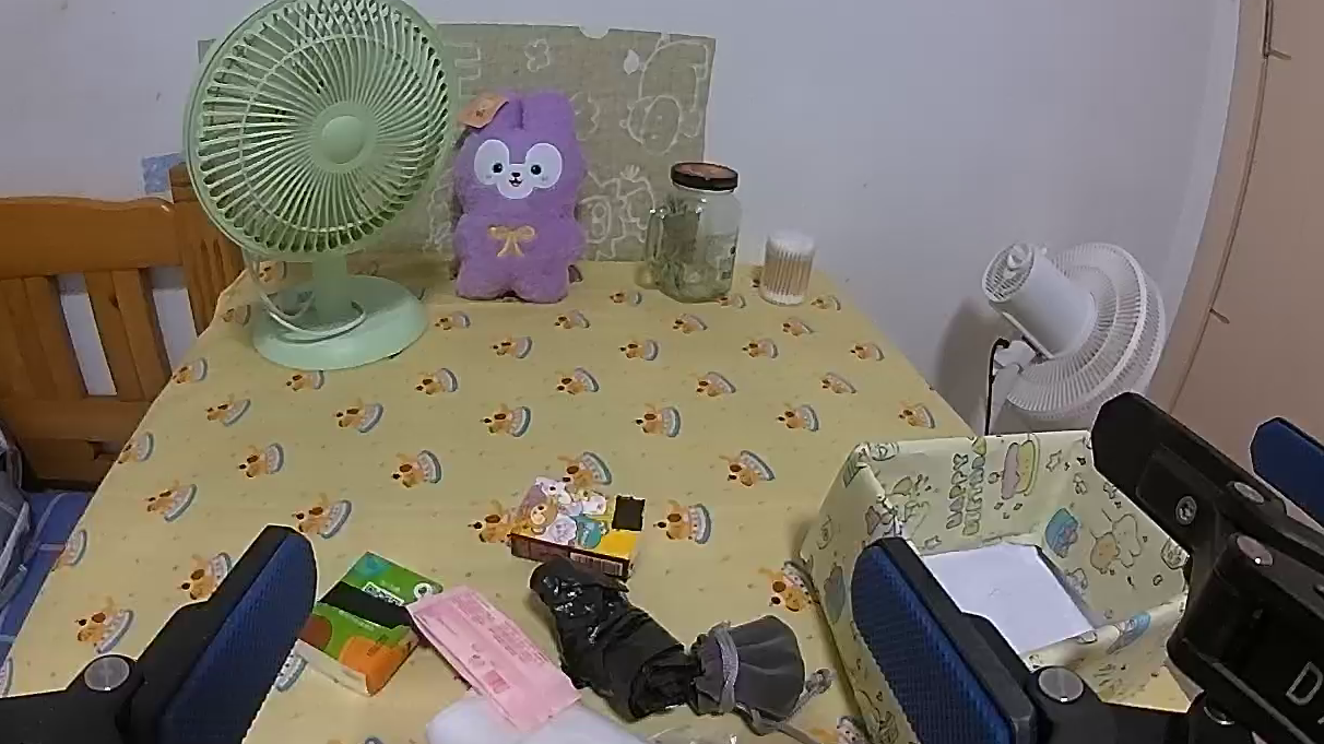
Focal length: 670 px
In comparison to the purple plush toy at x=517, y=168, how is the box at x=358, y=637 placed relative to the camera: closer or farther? closer
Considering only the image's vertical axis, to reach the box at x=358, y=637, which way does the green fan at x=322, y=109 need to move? down
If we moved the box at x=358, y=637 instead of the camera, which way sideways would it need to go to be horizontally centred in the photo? right
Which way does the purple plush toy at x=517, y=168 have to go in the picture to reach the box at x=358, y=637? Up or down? down
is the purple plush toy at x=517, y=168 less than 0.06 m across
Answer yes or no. no
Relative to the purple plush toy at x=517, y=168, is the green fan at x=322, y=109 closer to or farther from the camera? closer
